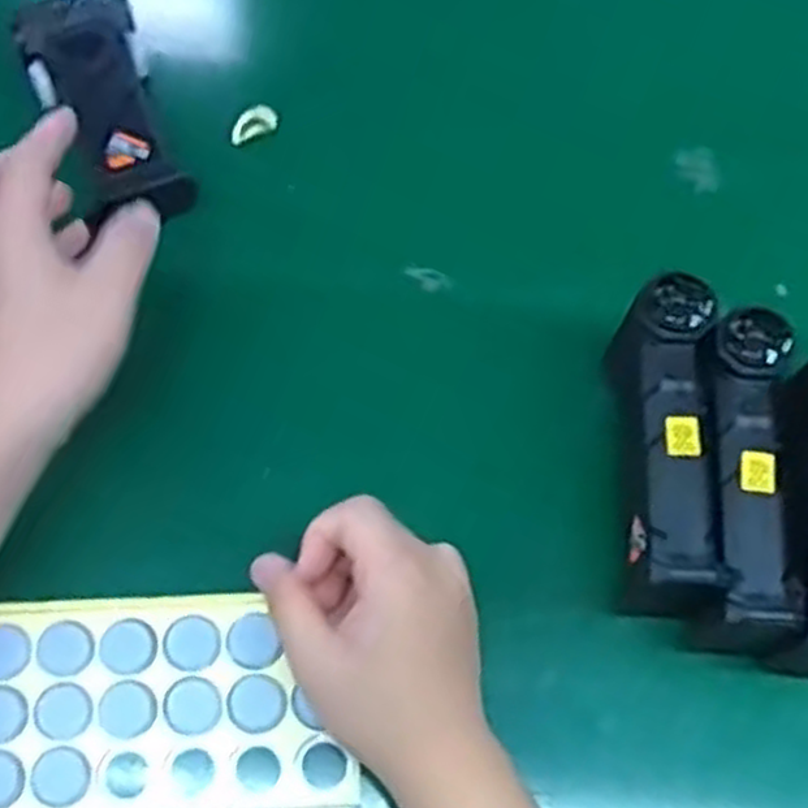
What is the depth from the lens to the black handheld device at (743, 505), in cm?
45.4
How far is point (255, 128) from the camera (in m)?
0.582
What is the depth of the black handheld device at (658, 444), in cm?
45.7
